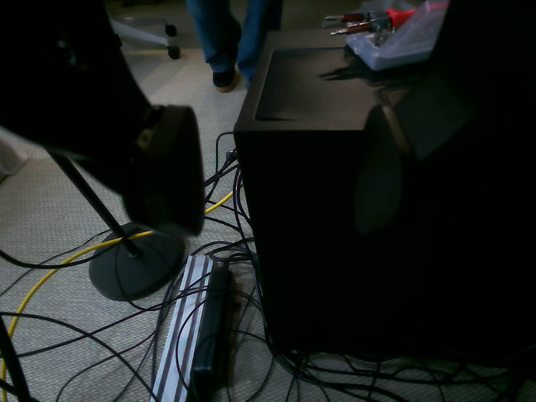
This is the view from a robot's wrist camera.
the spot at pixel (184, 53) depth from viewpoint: 162.8 centimeters.
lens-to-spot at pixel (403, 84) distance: 26.5 centimeters.
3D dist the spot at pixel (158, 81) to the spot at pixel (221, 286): 118.4 centimeters.
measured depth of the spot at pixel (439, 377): 54.0 centimeters.
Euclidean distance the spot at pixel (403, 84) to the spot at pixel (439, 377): 53.7 centimeters.
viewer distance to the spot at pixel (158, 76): 147.7 centimeters.
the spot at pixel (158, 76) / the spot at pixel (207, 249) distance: 110.7 centimeters.
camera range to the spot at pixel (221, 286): 62.9 centimeters.
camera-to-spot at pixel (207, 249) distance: 73.7 centimeters.
